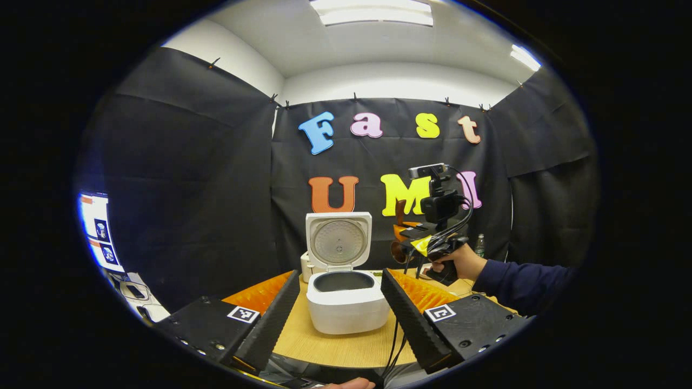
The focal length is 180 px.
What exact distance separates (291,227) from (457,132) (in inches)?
55.34

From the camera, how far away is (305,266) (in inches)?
27.16

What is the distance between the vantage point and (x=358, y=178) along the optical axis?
1.054m

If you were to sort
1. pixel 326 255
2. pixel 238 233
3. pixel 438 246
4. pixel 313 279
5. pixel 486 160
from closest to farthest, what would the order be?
pixel 438 246, pixel 313 279, pixel 326 255, pixel 238 233, pixel 486 160

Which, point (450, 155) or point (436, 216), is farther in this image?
point (450, 155)

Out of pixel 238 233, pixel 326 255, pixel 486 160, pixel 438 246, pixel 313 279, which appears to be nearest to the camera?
pixel 438 246

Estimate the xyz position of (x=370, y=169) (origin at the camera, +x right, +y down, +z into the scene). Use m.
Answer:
(0.151, -0.199, 1.055)

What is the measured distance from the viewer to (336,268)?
56.1cm

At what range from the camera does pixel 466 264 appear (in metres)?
0.247

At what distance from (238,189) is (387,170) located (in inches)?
35.04

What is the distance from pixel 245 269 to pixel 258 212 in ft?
1.278

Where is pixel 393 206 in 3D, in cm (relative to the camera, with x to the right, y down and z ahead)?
(29.1, 6.1, 102.5)

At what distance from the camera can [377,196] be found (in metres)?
1.039

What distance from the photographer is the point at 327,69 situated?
1543 mm

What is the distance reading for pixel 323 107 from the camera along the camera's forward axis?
1.080m

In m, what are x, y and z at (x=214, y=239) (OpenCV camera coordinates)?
(-0.622, 0.222, 0.618)

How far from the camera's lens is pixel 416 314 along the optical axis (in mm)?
70

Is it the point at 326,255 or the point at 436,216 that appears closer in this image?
the point at 436,216

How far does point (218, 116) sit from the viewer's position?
1.979 ft

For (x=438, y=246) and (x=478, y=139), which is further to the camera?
(x=478, y=139)

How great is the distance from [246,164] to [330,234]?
0.680 meters

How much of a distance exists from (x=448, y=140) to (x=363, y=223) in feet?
3.256

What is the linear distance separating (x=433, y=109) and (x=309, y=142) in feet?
3.210
